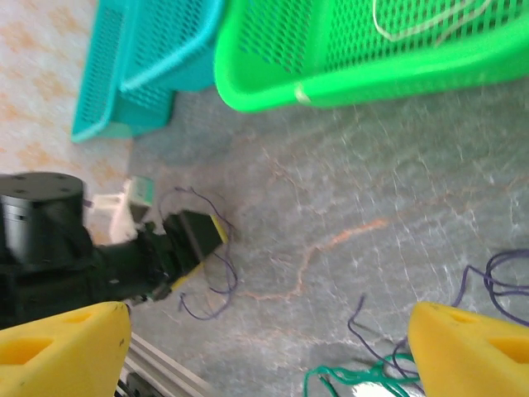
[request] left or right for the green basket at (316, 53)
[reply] right
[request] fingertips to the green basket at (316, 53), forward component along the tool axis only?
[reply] 28.4cm
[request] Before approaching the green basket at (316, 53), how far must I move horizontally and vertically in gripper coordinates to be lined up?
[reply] 4.9cm to the right; 6.0cm up
